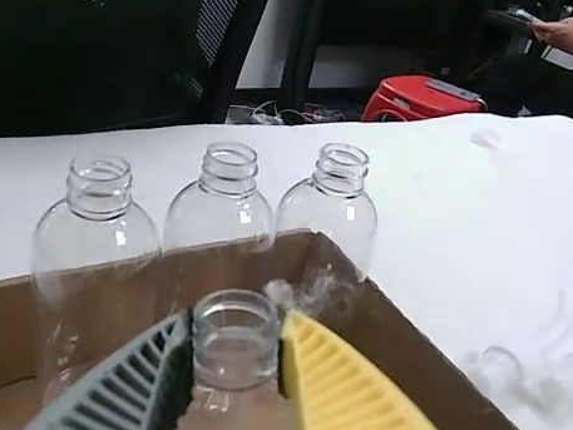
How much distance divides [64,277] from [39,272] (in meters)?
0.013

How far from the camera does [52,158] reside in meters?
0.407

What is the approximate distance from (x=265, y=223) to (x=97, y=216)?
0.062m

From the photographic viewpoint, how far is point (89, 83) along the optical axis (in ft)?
1.826

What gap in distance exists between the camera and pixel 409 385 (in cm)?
25.6

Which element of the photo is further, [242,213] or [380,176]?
[380,176]

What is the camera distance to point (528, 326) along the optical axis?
0.347 meters

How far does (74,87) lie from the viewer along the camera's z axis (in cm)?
54.9

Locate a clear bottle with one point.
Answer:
(236, 346)

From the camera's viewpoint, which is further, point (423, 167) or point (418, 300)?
point (423, 167)

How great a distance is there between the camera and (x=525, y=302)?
368 mm

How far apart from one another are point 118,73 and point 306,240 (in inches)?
16.17

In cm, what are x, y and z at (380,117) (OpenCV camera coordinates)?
(28.5, -29.8, 174.4)

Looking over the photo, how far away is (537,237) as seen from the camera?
442 millimetres

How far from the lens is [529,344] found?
0.333 m

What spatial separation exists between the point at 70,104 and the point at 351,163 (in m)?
0.423

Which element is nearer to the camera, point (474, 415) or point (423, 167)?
point (474, 415)

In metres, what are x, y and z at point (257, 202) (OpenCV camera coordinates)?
(-0.011, -0.005, 0.214)
